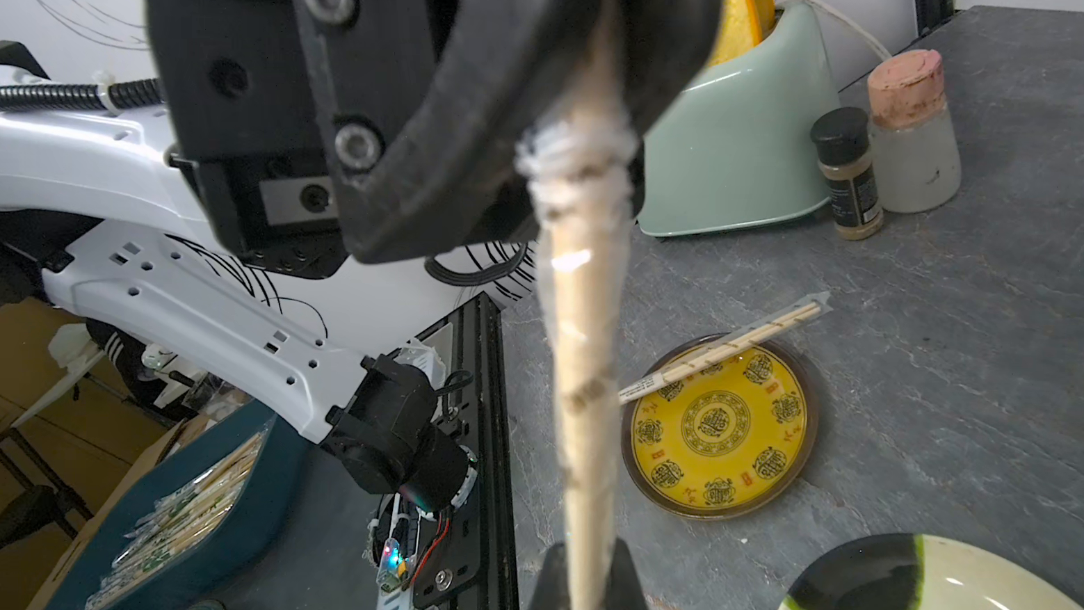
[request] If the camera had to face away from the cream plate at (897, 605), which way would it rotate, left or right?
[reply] Left.
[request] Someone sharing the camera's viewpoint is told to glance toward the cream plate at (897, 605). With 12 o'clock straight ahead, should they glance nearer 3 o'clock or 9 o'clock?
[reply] 3 o'clock.
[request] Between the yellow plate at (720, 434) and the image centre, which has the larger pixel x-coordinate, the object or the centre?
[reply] The object.
